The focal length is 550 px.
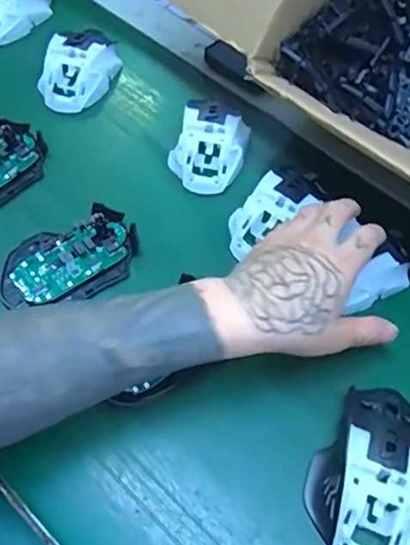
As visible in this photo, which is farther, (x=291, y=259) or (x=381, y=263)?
(x=381, y=263)

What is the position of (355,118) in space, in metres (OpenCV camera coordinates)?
(0.115, -0.118, 0.425)

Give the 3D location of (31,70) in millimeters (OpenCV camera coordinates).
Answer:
(-183, -212, 573)

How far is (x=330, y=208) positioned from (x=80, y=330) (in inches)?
7.83

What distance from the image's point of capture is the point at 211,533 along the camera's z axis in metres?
0.348

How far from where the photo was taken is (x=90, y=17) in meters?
0.626

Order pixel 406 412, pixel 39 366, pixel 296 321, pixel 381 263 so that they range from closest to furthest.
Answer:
1. pixel 39 366
2. pixel 296 321
3. pixel 406 412
4. pixel 381 263

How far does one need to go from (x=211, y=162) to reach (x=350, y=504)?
305mm

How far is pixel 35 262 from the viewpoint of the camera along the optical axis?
17.07 inches

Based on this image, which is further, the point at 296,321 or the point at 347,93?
the point at 347,93

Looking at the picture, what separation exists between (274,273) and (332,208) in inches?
3.04

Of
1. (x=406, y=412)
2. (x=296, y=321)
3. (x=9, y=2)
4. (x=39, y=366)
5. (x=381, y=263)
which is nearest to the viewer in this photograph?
(x=39, y=366)

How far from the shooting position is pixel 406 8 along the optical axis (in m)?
0.433

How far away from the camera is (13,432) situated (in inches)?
12.12

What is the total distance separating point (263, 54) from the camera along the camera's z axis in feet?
1.407

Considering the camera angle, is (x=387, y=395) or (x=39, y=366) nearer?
(x=39, y=366)

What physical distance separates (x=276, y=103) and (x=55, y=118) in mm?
223

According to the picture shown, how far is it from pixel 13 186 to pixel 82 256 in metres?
0.102

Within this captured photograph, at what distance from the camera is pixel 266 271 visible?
35.7cm

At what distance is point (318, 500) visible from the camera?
35.6 cm

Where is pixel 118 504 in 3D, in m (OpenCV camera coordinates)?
(-0.057, 0.151, 0.353)

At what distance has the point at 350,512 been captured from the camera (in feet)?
1.115

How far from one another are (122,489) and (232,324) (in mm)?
135
